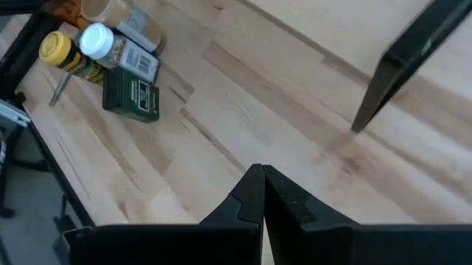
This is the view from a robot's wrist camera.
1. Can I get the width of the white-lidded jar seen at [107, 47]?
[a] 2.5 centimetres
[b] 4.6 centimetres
b
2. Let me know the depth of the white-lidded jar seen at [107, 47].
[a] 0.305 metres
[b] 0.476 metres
a
